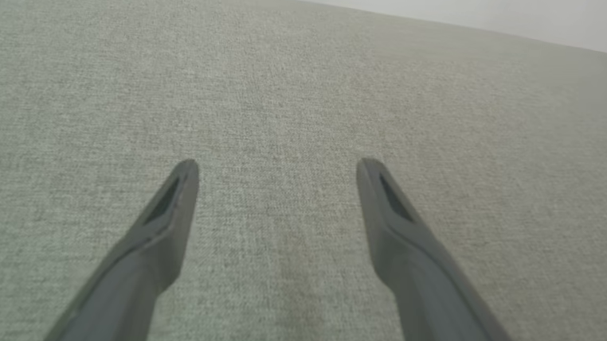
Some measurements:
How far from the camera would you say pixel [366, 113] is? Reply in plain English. I'd say 22.1 cm.
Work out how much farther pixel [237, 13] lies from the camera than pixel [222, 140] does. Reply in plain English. Pixel [237, 13] sits 11.1 cm further back.
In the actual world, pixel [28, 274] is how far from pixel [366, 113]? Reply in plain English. It's about 17.6 cm.
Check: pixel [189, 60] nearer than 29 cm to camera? Yes.
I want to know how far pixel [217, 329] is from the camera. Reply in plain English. Its depth is about 12.3 cm.
